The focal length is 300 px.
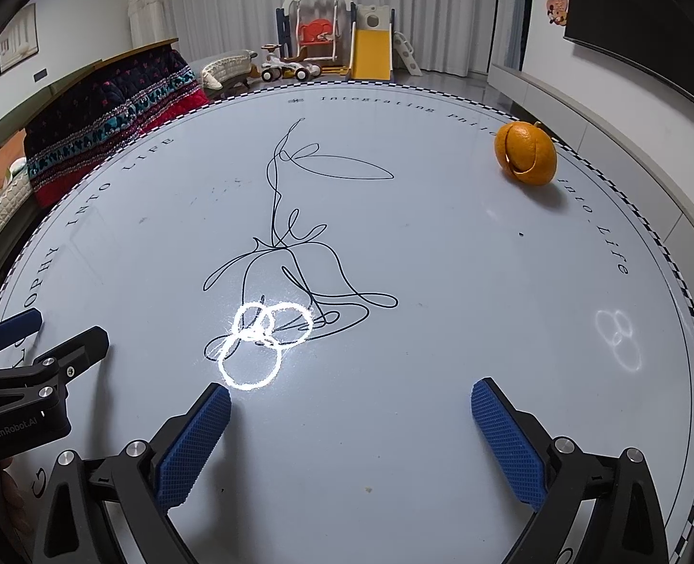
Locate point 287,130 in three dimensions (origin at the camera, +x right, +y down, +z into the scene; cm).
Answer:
(-6.4, -16.4, 28.4)

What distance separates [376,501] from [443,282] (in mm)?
107

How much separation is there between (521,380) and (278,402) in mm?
106

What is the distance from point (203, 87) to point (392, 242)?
2001 mm

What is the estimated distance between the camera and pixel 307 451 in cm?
9.5

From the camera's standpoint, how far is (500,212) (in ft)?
0.615

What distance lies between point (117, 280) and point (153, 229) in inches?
1.95

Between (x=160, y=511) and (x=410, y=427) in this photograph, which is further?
(x=410, y=427)

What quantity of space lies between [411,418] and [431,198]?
0.147 m

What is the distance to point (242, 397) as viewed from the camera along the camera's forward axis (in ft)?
0.358

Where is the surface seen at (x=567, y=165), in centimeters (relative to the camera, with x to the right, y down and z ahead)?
(26.7, -14.9, 26.4)

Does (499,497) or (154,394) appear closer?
(499,497)

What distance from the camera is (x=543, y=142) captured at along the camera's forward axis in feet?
0.587

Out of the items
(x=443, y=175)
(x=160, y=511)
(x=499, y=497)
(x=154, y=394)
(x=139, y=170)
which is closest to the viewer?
(x=160, y=511)

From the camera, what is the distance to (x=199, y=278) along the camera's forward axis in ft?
0.495

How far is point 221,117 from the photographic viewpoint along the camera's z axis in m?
0.350

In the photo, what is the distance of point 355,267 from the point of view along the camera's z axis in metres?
0.152

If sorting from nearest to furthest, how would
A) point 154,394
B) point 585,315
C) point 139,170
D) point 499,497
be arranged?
1. point 499,497
2. point 154,394
3. point 585,315
4. point 139,170

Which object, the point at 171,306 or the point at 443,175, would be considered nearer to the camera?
the point at 171,306

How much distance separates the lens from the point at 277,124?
30.3 centimetres

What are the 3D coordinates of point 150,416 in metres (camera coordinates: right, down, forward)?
(-0.089, 0.058, 0.101)

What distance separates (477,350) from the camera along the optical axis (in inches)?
4.74

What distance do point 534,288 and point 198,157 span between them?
0.317 meters
